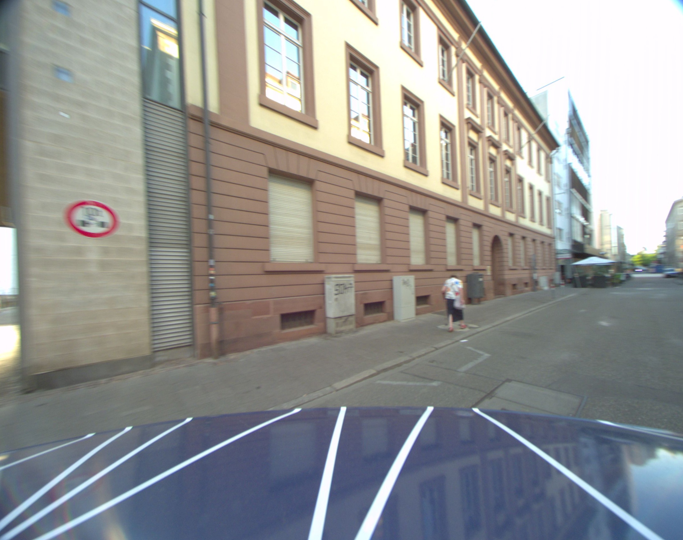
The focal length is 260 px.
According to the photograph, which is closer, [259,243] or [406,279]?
[259,243]

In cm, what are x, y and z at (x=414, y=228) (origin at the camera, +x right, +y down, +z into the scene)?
(280, -157, 992)

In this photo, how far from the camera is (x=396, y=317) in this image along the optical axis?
8.30m

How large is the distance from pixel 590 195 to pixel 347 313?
55982mm

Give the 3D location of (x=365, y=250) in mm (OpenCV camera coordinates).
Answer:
(759, -595, 8141)

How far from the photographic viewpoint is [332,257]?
6.92m

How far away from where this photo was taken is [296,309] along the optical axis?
609 centimetres

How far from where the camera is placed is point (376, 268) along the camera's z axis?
8.49m

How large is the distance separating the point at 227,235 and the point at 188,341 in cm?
215

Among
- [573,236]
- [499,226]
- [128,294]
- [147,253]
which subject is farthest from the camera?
[573,236]

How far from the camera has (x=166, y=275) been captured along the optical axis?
185 inches

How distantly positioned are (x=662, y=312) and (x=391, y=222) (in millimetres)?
10480

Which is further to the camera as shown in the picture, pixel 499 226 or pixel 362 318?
pixel 499 226

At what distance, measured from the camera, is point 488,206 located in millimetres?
14179

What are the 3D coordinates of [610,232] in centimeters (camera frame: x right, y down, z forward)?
(7131, -978, 6778)

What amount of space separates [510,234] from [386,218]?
12.9 m

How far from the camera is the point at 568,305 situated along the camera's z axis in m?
12.4

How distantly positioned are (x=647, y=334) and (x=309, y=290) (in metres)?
8.59

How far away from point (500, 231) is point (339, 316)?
1359 centimetres

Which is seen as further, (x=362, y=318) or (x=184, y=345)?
(x=362, y=318)

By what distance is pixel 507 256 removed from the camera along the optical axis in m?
16.0

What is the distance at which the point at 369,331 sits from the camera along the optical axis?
746 cm

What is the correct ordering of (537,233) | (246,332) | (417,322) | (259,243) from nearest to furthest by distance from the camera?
1. (246,332)
2. (259,243)
3. (417,322)
4. (537,233)
